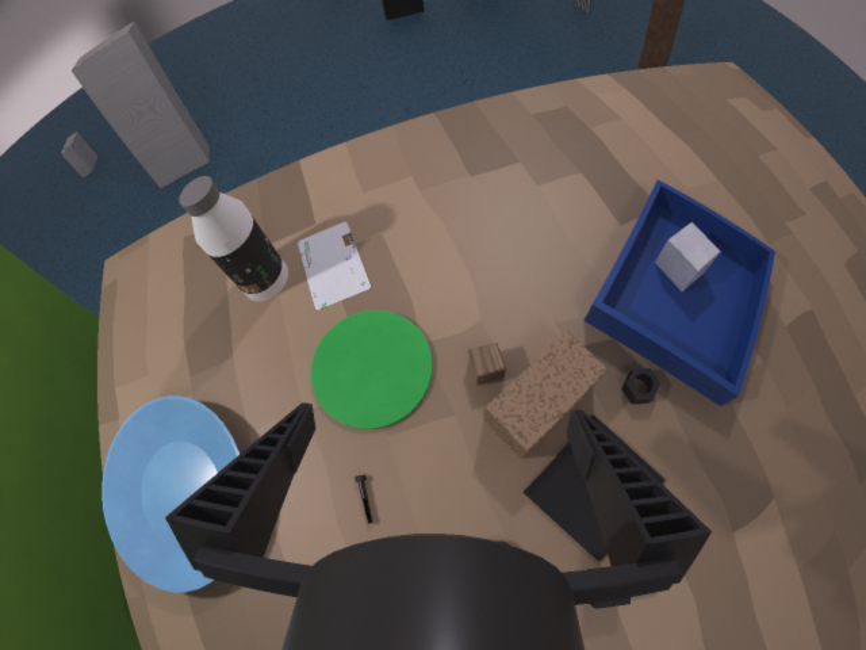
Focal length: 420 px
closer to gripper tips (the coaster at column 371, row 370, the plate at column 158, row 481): the coaster
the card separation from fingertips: 26.5 centimeters
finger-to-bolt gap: 17.2 centimeters
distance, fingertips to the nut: 22.5 centimeters
